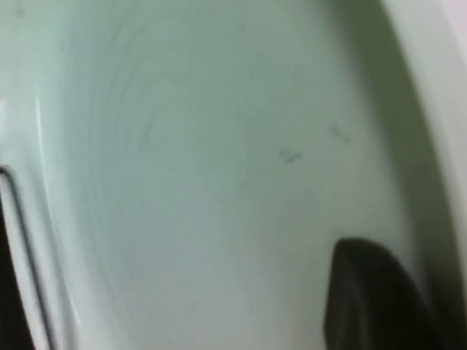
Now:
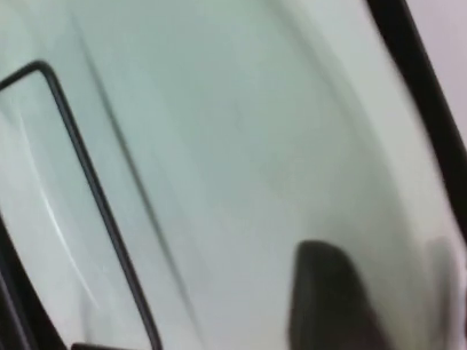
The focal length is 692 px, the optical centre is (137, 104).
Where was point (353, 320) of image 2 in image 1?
on the gripper
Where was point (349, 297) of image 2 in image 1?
on the gripper
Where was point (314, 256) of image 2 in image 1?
on the gripper
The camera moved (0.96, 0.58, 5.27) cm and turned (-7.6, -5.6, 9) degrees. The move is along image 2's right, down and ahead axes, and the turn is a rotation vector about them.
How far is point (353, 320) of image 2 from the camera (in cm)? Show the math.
In image 1: it moves with the camera, so can't triangulate
Depth: about 8.9 cm
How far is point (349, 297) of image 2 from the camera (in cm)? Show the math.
In image 1: it moves with the camera, so can't triangulate
Depth: about 9.5 cm
